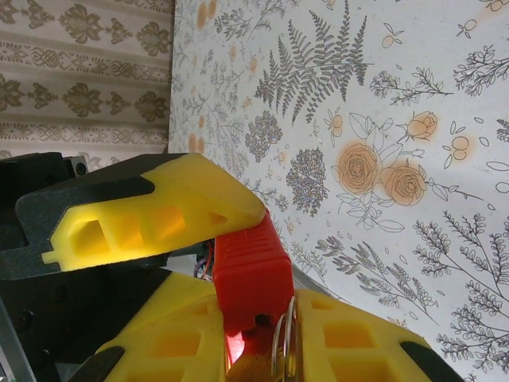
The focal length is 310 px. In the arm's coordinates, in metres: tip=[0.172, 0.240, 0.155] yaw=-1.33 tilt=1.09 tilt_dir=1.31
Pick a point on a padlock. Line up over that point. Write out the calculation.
Padlock: pixel (250, 267)
Going straight down, the gripper lands at: (487, 253)
Offset right in the picture: about 0.012 m (measured in the arm's xy plane; from this camera angle, the point appears left of the landing spot)
Offset up in the picture: about 0.017 m (measured in the arm's xy plane; from this camera angle, the point appears below the landing spot)
Picture right, in the arm's axes = (cos(yaw), sin(yaw)) = (cos(-1.33), sin(-1.33)) = (0.238, -0.971)
Picture up, in the arm's axes = (-sin(yaw), cos(yaw)) = (0.971, 0.238)
Move = offset right * picture right + offset up * picture up = 0.012 * (0.238, -0.971) + 0.017 * (0.971, 0.238) = (0.019, -0.008) m
Target = tip + move = (0.172, 0.240) + (0.019, -0.008) = (0.191, 0.232) m
Length of the move = sqrt(0.019^2 + (-0.008)^2) = 0.021 m
Lined up before the move (within 0.02 m)? 0.021 >= 0.02, so no
